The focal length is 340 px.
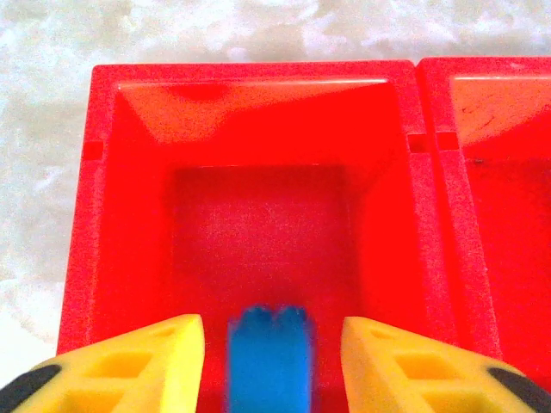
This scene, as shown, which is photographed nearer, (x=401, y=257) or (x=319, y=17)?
(x=401, y=257)

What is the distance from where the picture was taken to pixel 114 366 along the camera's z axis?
0.233 feet

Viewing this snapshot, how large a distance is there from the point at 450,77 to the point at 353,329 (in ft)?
0.33

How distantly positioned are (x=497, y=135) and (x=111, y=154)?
0.582 ft

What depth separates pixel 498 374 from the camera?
61 mm

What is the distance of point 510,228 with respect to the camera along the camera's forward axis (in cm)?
18.5

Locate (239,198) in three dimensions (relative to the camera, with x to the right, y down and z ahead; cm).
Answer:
(-1.7, -0.6, 19.1)

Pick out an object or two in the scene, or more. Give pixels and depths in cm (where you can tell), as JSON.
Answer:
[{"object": "blurred blue lego", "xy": [269, 365]}, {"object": "red containers", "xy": [138, 171], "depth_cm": 14.3}]

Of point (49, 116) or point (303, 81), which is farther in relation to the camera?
point (49, 116)

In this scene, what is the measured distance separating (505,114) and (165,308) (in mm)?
185

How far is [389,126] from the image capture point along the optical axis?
130 mm

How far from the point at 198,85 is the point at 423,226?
0.305ft

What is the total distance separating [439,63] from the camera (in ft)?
0.41

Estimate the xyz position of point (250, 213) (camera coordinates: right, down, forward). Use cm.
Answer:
(-1.1, 0.2, 18.8)

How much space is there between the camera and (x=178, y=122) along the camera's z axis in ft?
0.48

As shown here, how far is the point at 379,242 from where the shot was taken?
149 mm

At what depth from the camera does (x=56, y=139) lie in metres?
0.20

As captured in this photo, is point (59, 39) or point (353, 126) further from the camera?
point (59, 39)
